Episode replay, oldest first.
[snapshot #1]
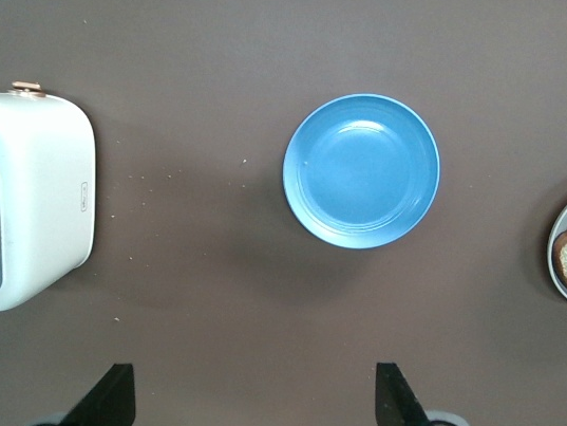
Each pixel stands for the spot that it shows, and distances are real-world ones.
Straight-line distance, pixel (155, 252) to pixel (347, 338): thirty-one centimetres.
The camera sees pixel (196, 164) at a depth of fifty-five centimetres.
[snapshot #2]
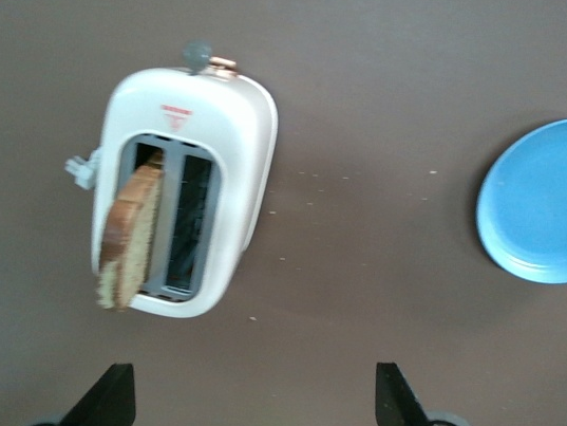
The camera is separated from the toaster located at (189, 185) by thirty-six centimetres.
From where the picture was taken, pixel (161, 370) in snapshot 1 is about sixty-two centimetres away.
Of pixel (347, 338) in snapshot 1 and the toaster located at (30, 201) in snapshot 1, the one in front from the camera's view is the toaster located at (30, 201) in snapshot 1.
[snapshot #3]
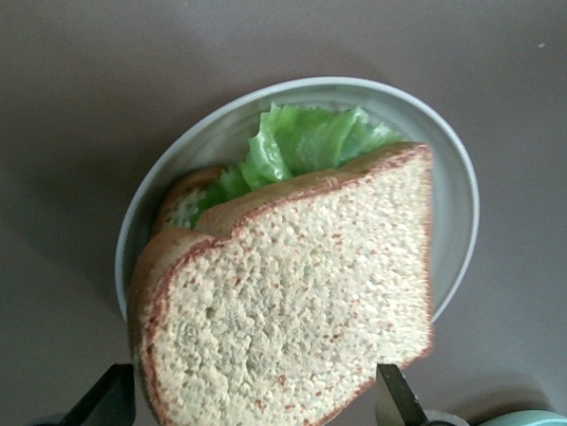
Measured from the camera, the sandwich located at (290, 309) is fifteen centimetres away.
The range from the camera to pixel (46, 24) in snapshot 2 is forty-seven centimetres.
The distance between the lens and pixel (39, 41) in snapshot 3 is sixteen centimetres.
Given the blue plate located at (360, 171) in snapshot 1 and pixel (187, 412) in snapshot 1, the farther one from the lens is pixel (187, 412) in snapshot 1.
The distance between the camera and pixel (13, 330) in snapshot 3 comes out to twenty-two centimetres.
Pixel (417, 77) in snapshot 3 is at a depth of twenty-two centimetres.
